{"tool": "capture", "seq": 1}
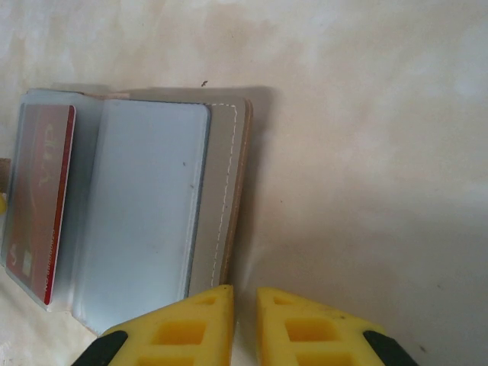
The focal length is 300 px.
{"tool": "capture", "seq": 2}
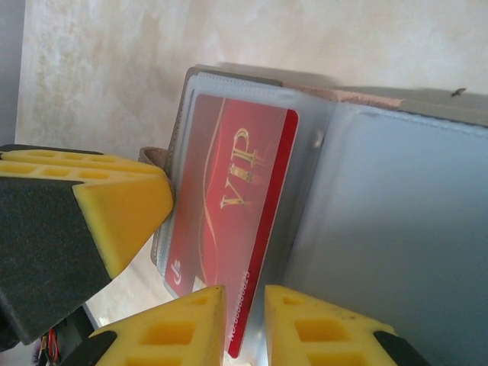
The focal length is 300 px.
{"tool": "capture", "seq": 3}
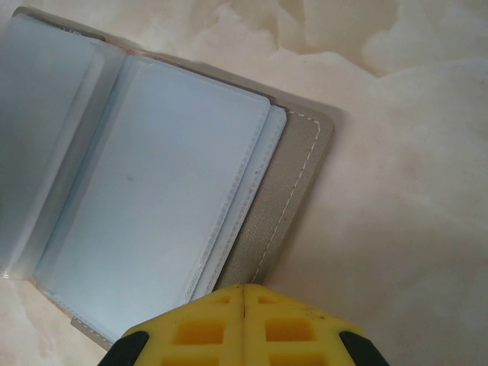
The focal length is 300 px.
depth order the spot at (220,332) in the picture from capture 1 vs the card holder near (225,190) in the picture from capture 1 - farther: the card holder near (225,190) in the picture from capture 1
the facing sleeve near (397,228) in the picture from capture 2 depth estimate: 7.9 cm
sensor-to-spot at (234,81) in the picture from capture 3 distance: 10.6 cm
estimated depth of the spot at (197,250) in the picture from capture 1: 9.3 cm
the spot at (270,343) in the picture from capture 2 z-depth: 7.9 cm
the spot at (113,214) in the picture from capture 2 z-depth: 10.0 cm
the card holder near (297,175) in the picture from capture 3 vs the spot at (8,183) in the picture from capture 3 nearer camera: the card holder near (297,175) in the picture from capture 3
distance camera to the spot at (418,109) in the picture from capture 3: 8.7 cm
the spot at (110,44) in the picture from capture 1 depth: 13.9 cm
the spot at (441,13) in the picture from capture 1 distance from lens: 7.2 cm
